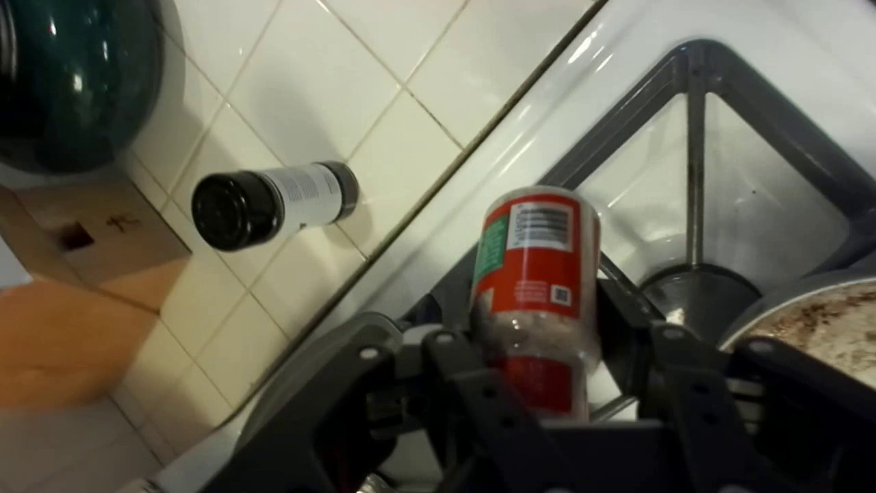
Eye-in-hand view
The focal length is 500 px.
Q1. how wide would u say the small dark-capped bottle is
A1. ~3.9cm

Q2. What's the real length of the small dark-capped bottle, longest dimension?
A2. ~11.2cm

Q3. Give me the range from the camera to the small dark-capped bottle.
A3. ~27.4cm

